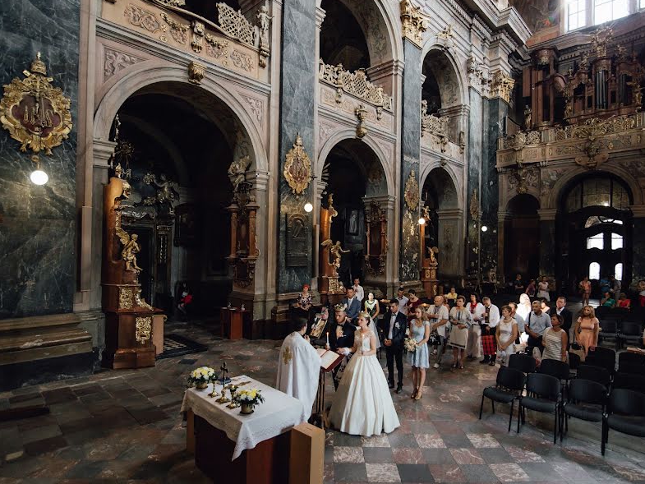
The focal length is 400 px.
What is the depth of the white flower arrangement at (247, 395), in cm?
375.0
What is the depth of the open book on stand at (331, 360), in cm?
528.1
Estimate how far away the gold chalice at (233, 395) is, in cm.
398.4
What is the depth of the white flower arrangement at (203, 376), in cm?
431.2
